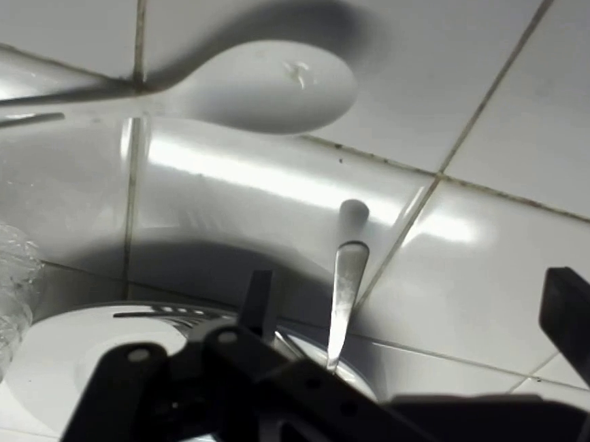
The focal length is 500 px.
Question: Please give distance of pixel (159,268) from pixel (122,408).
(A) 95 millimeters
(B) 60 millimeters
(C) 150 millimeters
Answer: C

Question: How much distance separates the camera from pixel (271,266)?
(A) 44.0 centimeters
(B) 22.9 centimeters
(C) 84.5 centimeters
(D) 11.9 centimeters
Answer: B

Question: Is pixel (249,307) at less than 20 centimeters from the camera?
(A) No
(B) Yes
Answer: B

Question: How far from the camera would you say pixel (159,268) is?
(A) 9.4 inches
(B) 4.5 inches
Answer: A

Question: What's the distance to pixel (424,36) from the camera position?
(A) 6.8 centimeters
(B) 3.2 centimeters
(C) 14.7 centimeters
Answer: C

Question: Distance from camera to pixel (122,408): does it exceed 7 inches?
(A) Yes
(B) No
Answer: B

